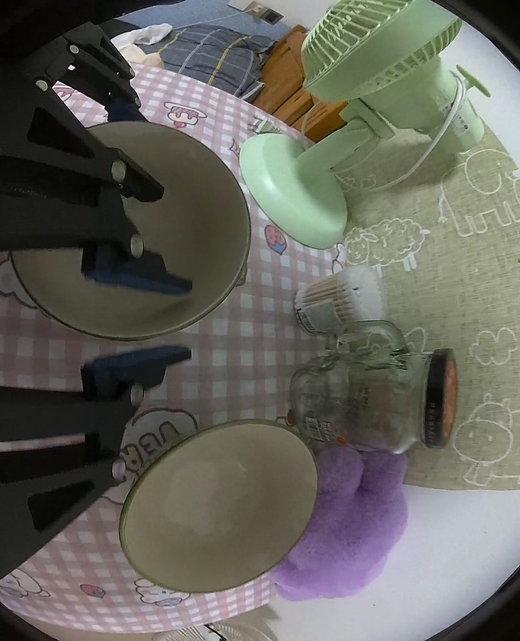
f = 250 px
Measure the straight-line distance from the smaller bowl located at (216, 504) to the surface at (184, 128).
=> About 34.0 cm, straight-line.
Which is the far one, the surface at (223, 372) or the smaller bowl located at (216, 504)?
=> The surface at (223, 372) is farther.
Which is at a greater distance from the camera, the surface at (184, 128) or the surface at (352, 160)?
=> The surface at (352, 160).
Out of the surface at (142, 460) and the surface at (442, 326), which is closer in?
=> The surface at (142, 460) is closer to the camera.
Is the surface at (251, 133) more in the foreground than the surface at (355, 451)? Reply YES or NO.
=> NO.
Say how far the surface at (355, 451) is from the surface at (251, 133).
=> approx 38.2 cm
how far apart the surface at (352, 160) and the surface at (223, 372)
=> Best guess: 37.0 cm.
